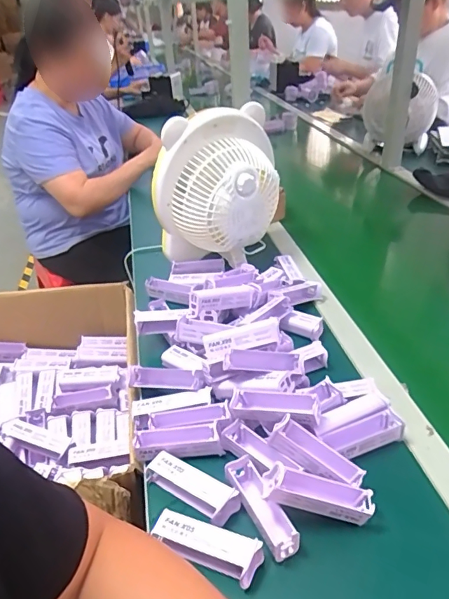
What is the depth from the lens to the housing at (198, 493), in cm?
48.9
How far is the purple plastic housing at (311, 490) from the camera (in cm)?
44.6
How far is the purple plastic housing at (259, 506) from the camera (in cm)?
46.0
